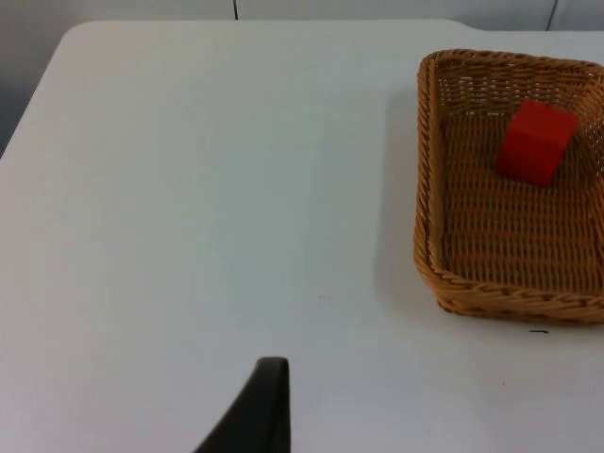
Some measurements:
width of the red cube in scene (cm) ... 5
